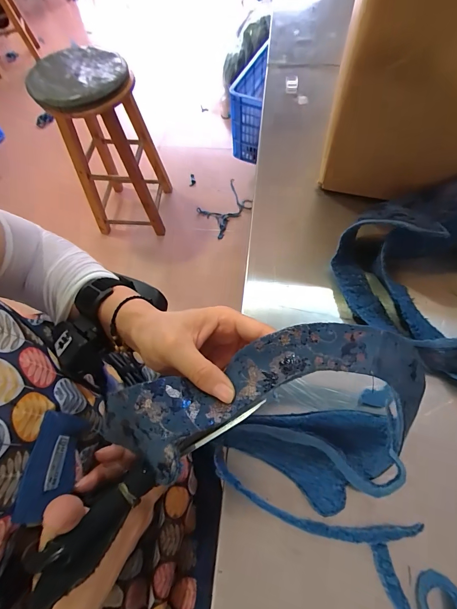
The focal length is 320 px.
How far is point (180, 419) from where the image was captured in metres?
0.20

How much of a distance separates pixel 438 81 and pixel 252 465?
1.798 feet

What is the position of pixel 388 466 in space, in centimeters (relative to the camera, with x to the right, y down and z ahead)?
(11.0, 11.2, 21.7)

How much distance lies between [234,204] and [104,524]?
1.42 meters

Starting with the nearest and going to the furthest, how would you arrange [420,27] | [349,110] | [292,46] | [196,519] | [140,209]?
[420,27], [349,110], [196,519], [292,46], [140,209]

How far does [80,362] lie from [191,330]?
0.12 metres

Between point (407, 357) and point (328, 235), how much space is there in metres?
0.43

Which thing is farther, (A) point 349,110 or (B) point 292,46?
(B) point 292,46

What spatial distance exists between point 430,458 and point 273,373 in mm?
267

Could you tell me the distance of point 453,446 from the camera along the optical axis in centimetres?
33.8

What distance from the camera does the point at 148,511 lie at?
0.23 metres

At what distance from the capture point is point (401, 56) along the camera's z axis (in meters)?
0.24

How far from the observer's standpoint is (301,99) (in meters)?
0.45

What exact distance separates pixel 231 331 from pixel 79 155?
116.9 cm

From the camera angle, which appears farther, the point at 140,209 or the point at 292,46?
the point at 140,209

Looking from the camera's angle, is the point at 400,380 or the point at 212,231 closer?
the point at 400,380

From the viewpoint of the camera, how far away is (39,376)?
25.5 cm

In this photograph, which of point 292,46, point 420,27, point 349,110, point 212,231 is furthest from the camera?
point 212,231

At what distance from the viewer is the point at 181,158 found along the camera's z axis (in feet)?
5.25

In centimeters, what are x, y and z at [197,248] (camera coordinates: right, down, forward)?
(-14.3, -25.8, 146.1)

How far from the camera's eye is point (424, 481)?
1.118 feet

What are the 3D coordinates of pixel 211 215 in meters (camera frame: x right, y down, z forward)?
(-0.079, -0.411, 1.447)

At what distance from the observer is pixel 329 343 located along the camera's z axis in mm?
202
